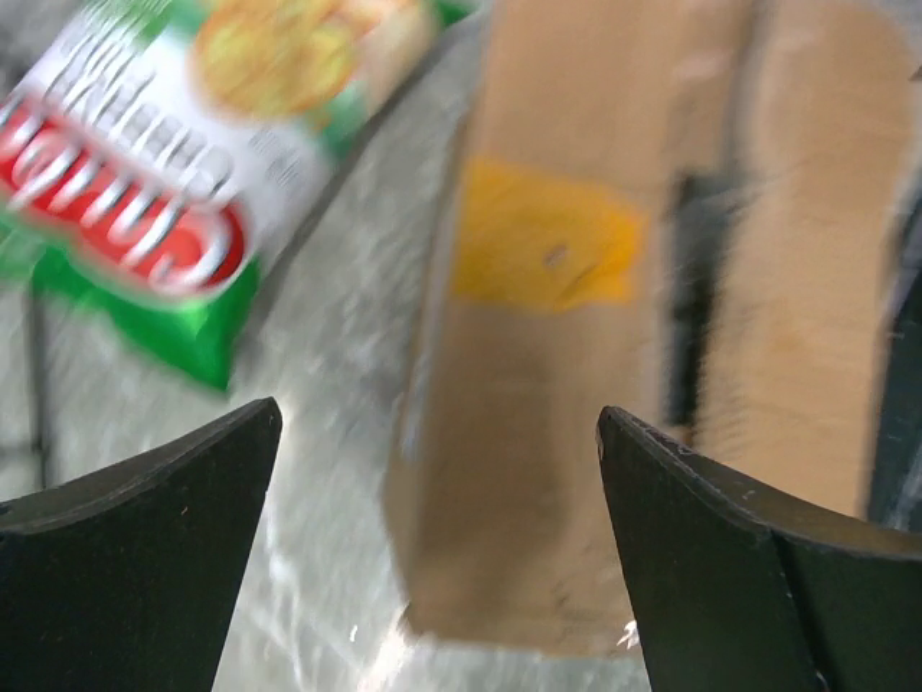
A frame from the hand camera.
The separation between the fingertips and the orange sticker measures 7.3 centimeters.
